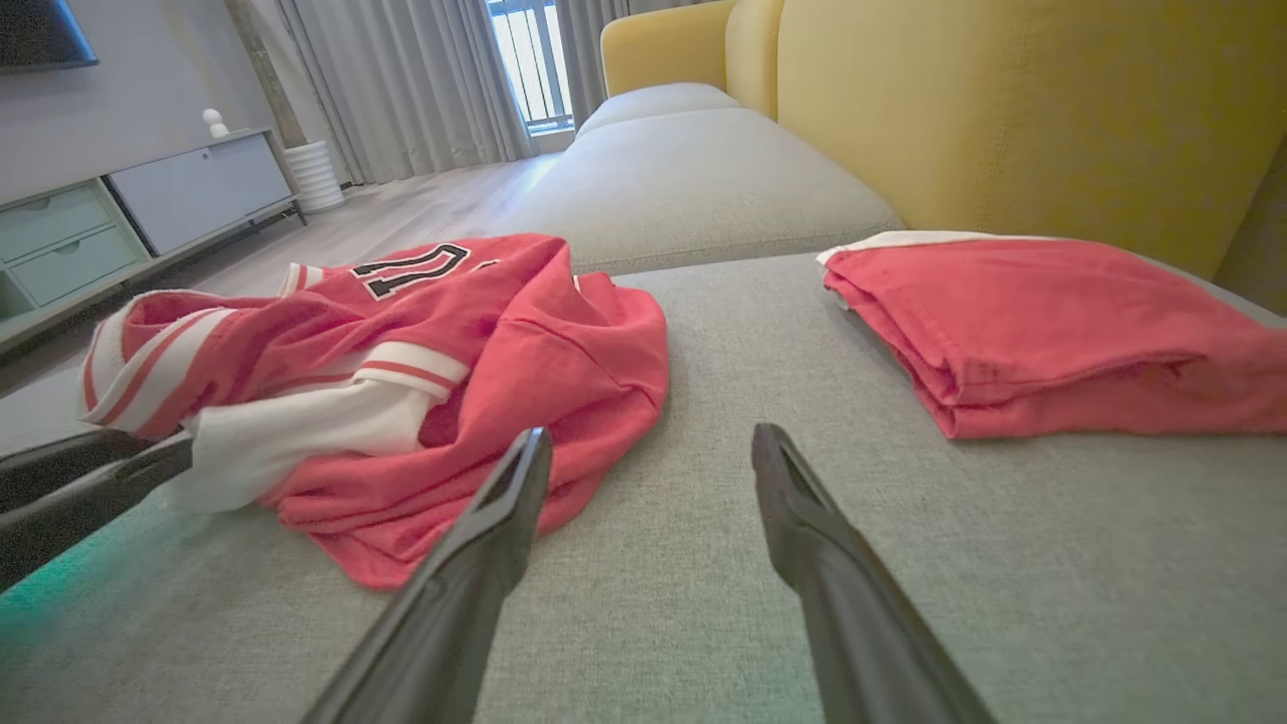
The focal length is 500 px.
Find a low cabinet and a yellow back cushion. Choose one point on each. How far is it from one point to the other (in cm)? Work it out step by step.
Low cabinet: at (152, 201), depth ≈ 181.4 cm
Yellow back cushion: at (1005, 100), depth ≈ 44.3 cm
Difference in the image plane ≈ 227.9 cm
Depth difference = 181.4 − 44.3 = 137.1 cm
Distance = √(difference in the image plane² + depth difference²) = √(227.9² + 137.1²) = 266.0 cm
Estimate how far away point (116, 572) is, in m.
0.202
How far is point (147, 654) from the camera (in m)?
0.170
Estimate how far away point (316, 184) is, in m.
2.795
